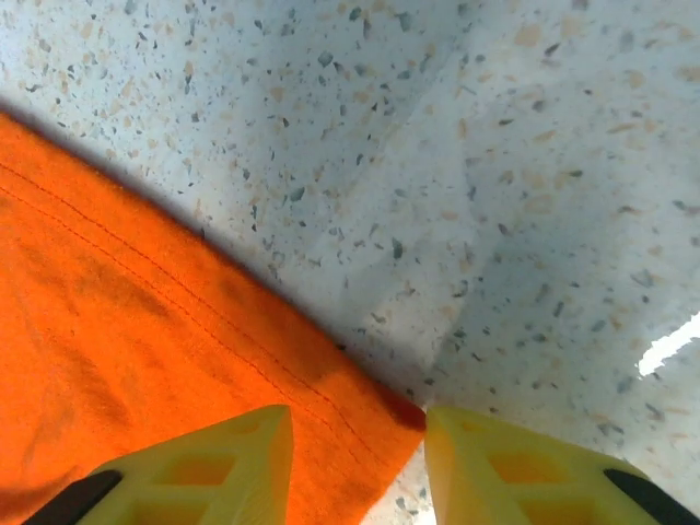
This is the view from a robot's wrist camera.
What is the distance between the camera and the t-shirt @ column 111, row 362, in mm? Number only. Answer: 128
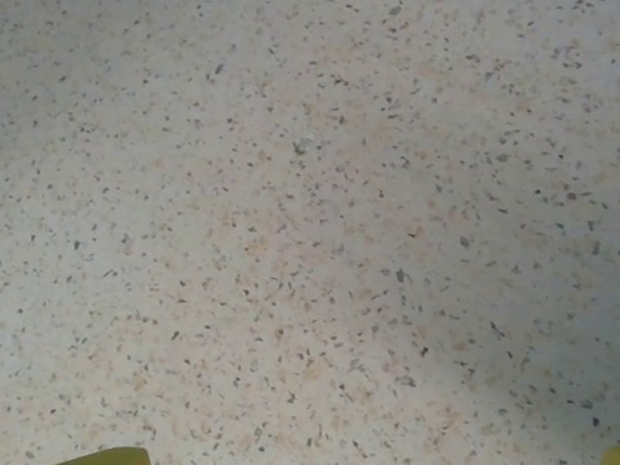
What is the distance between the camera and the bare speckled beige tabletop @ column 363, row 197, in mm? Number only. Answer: 228
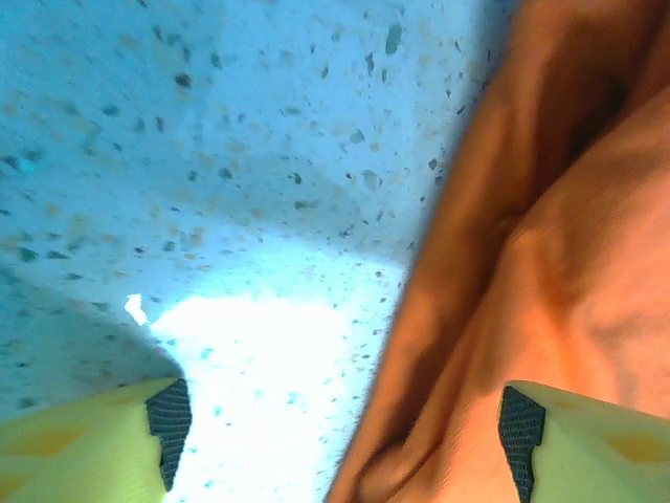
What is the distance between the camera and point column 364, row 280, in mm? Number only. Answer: 103
